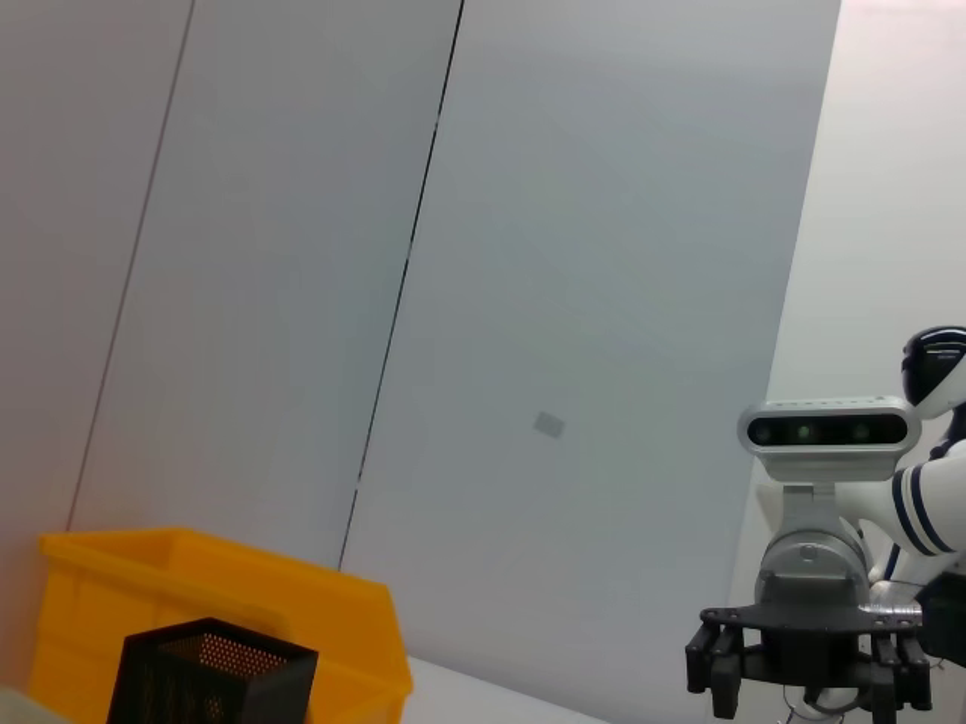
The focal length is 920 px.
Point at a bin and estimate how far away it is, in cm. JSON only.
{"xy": [228, 596], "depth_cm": 53.3}
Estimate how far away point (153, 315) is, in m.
0.66
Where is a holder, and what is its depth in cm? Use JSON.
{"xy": [213, 670], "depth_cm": 43.4}
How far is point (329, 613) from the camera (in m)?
0.65
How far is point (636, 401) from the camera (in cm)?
91.7
